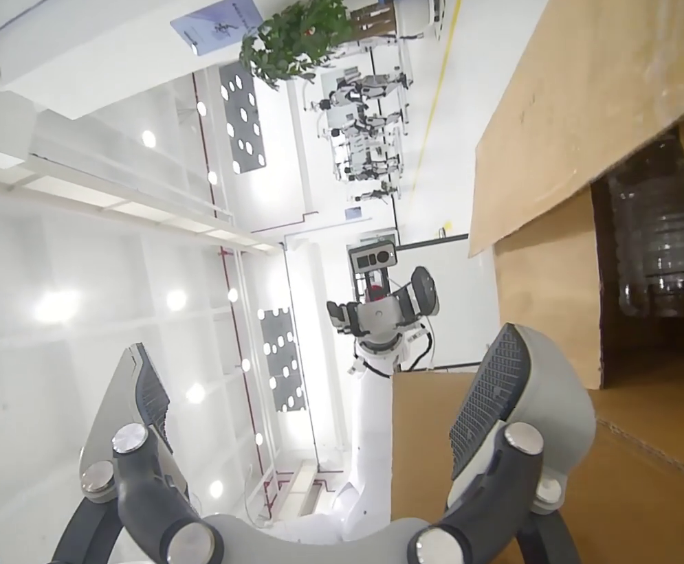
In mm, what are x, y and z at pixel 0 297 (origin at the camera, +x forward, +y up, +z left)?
(4338, -217, 4940)

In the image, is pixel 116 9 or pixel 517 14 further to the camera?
pixel 116 9

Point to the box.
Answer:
(605, 77)

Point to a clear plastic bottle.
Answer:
[652,236]

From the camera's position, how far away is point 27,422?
13.802ft

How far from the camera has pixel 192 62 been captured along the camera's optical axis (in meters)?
3.482

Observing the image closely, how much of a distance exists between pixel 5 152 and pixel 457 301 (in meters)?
5.216

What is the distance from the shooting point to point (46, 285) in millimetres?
4872

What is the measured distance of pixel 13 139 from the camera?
358.3 cm

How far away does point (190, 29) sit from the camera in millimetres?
3072

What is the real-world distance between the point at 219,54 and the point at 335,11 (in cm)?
131.7

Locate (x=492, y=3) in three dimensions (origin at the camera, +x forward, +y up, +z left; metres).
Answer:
(2.022, 1.622, -0.880)

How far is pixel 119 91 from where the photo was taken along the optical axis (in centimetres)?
371.9

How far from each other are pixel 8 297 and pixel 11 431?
191.7cm

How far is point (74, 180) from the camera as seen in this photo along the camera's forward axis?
4574 millimetres

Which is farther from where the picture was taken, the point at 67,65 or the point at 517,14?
the point at 67,65

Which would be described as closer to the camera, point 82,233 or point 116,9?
point 116,9

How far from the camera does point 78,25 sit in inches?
116.35

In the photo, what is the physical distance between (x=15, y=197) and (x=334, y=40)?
17.089ft
